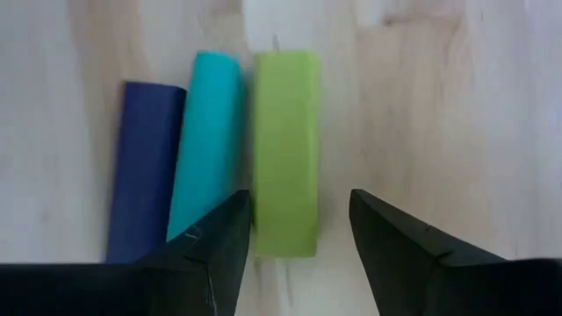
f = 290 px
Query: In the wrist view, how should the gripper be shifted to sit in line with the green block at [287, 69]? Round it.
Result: Left 0.01 m, then up 0.05 m.
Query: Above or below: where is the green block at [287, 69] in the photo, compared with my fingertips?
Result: Above.
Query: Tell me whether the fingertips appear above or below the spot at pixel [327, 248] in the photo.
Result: Above.
